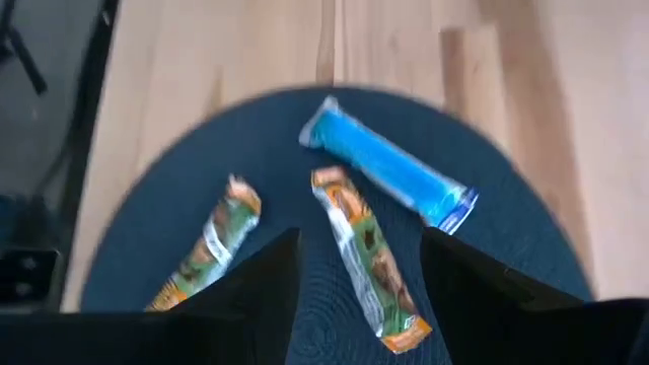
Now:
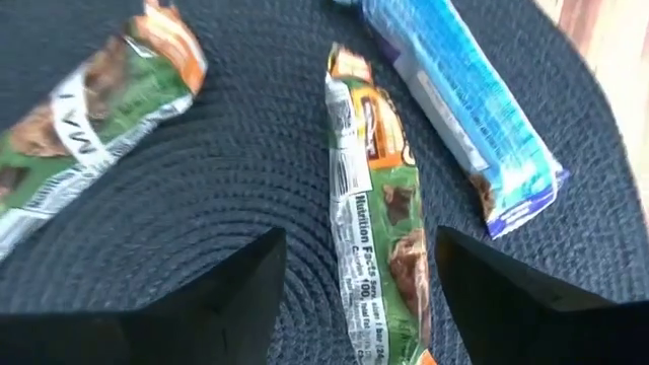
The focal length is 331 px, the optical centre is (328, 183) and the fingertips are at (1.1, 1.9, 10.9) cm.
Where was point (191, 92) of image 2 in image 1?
[257, 214]
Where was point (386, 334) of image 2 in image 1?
[382, 309]
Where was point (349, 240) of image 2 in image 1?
[350, 264]
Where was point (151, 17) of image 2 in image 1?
[233, 185]
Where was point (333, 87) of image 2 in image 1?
[316, 193]
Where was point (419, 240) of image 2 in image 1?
[383, 254]
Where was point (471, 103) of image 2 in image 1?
[391, 174]
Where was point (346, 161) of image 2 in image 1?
[335, 225]
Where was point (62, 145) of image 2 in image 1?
[212, 255]
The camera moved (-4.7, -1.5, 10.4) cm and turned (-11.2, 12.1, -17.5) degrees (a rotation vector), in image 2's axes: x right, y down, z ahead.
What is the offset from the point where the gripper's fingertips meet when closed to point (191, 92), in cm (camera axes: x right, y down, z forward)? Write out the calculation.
In image 1: (257, 214)
Lens distortion: small
With the camera's turn undone = (257, 214) rotated by (11.2, -12.1, 17.5) degrees = (183, 114)
Shift in y = 114 - 92 = 22 px
Pixels from centre = 114 - 183 = -69 px
Depth = (focal length * move down - pixels from centre * move ahead) / shift = (331 * (-1.5) - (-69) * 10.4) / 22 = (-496.5 - (-717.6)) / 22 = 221.1 / 22 = 10.0 cm
Right of the camera = (x - centre x) * depth / focal length = (191 - 328) * 10.0 / 331 = -4.1 cm
Down from the camera = (y - centre y) * depth / focal length = (92 - 183) * 10.0 / 331 = -2.7 cm
From the fingertips = (right, down, depth) - fingertips = (-4.1, -2.7, 10.0) - (1.1, 1.9, 10.9) = (-5.2, -4.6, -0.9) cm
If I closed now, would that point be between the fingertips? no
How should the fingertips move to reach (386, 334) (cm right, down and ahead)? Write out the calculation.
In image 1: (382, 309)
Lens distortion: small
With the camera's turn undone = (382, 309) rotated by (11.2, -12.1, 17.5) degrees = (283, 239)
Shift in x = 283 - 386 = -103 px
Pixels from centre = 283 - 328 = -45 px
Depth = (focal length * move right - pixels from centre * move ahead) / shift = (331 * (-4.7) - (-45) * 10.4) / (-103) = (-1555.7 - (-468)) / (-103) = -1087.7 / (-103) = 10.6 cm
Right of the camera = (x - centre x) * depth / focal length = (386 - 328) * 10.6 / 331 = 1.9 cm
Down from the camera = (y - centre y) * depth / focal length = (334 - 183) * 10.6 / 331 = 4.8 cm
From the fingertips = (right, down, depth) - fingertips = (1.9, 4.8, 10.6) - (1.1, 1.9, 10.9) = (0.8, 2.9, -0.3) cm
If I closed now, would that point be between the fingertips? no
